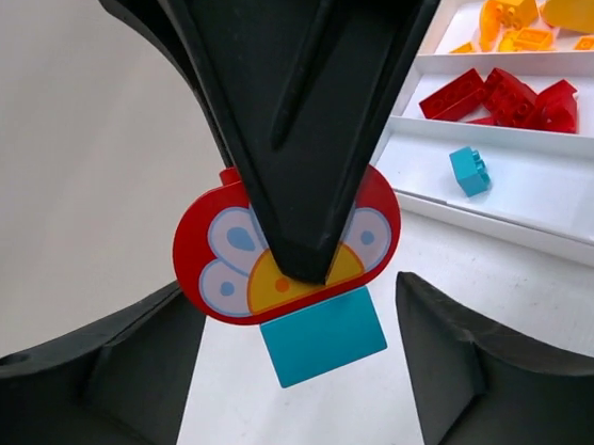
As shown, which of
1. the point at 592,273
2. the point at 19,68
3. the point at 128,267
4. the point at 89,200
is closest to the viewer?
the point at 592,273

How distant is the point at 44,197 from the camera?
0.42 metres

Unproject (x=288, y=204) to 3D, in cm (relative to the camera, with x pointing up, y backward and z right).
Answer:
(0.4, -9.7, -0.2)

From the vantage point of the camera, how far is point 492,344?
0.08 metres

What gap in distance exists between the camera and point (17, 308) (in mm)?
427

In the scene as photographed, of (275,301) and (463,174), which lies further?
(463,174)

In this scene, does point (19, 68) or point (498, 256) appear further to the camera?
point (19, 68)

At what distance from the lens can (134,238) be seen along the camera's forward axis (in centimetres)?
49.1

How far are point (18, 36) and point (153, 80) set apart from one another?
0.399ft

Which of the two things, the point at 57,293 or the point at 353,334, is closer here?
the point at 353,334

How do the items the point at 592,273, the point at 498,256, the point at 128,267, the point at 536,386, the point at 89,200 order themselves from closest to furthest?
the point at 536,386 → the point at 592,273 → the point at 498,256 → the point at 89,200 → the point at 128,267

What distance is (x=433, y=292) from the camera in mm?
115

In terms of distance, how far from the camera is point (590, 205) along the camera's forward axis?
1.029 ft

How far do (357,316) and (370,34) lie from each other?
66 mm

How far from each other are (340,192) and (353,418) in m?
0.34

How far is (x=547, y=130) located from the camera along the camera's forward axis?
350 millimetres

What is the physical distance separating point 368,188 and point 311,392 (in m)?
0.35

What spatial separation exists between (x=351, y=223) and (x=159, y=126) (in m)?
0.42

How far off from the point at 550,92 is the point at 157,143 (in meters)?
0.40

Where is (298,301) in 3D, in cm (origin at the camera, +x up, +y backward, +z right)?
(-2.0, -10.3, 0.0)

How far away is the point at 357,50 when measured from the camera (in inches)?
3.73

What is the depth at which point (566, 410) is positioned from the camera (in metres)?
0.05

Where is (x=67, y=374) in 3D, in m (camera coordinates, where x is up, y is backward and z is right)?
(-0.025, -0.068, -0.037)
